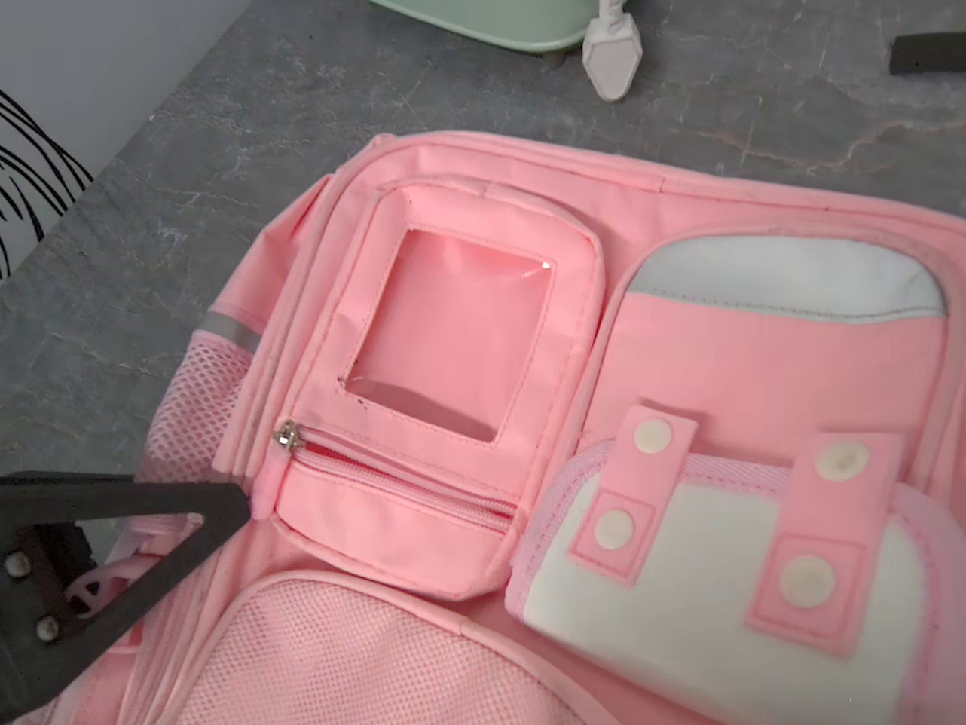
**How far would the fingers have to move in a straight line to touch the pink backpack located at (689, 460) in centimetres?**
9.8 cm away.

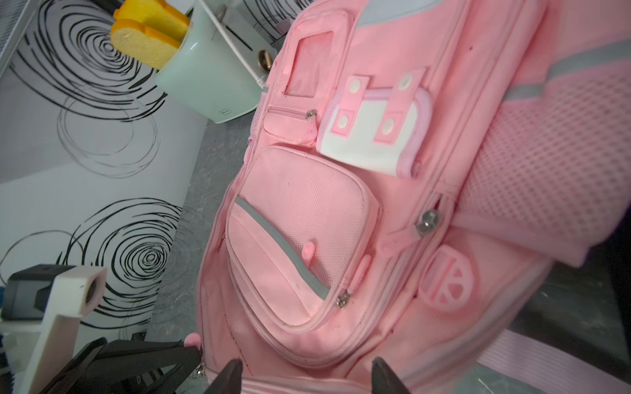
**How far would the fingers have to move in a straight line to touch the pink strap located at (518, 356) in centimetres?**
16.6 cm away.

